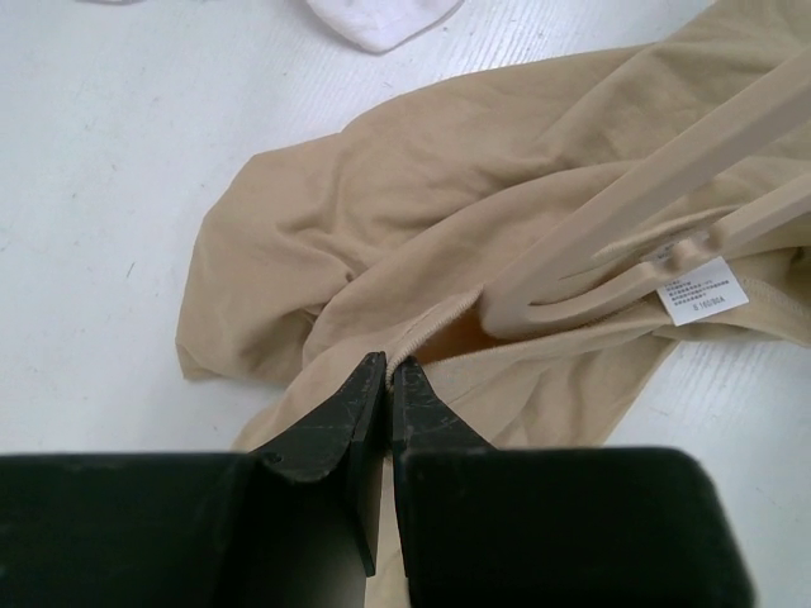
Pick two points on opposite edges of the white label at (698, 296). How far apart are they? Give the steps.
True size ≈ 3.2 cm
Edge pixels: (667, 313), (735, 278)
Apparent size = √((735 - 667)² + (313 - 278)²) = 76 px
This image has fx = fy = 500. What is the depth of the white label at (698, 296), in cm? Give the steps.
Depth = focal length × true size / apparent size = 500 × 3.2 / 76 = 21.1 cm
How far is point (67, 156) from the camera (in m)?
0.33
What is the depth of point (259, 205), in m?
0.25
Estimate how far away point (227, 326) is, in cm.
25.8
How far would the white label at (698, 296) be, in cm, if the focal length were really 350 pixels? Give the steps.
Depth = focal length × true size / apparent size = 350 × 3.2 / 76 = 14.7 cm
